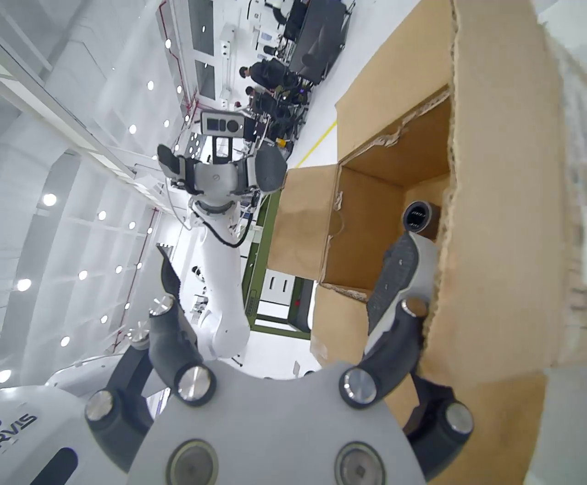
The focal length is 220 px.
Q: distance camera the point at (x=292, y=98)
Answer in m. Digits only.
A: 3.91
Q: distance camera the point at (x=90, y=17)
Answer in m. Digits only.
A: 2.99
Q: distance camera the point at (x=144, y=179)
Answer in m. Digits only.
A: 5.67
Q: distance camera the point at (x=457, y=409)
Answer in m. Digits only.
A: 0.06
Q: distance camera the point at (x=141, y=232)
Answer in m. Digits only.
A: 6.72
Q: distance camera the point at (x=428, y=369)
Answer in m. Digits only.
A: 0.07
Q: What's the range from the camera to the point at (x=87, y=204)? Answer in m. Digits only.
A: 4.61
